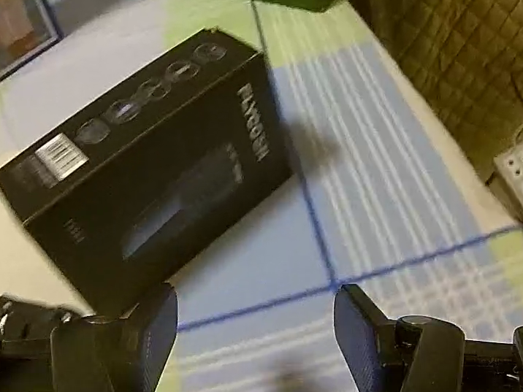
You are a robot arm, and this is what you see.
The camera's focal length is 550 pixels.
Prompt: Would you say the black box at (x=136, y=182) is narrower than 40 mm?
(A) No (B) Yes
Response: (A) No

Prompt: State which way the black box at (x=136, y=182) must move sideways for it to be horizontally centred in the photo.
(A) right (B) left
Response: (A) right

